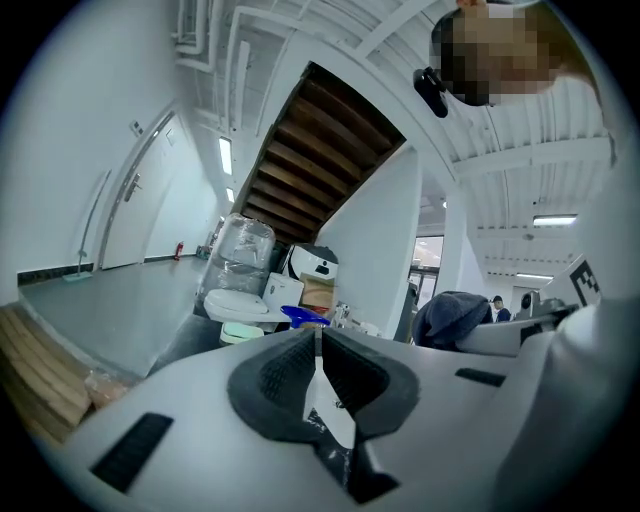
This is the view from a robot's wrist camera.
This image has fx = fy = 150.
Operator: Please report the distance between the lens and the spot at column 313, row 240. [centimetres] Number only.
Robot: 262.6
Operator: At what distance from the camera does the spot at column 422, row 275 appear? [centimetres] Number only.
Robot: 474.0
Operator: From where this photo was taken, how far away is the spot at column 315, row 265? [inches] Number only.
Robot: 59.4
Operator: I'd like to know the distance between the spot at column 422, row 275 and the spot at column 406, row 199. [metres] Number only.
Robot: 4.611
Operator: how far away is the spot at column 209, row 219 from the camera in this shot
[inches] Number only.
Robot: 147.5
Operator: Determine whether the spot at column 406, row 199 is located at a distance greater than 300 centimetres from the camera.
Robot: nope
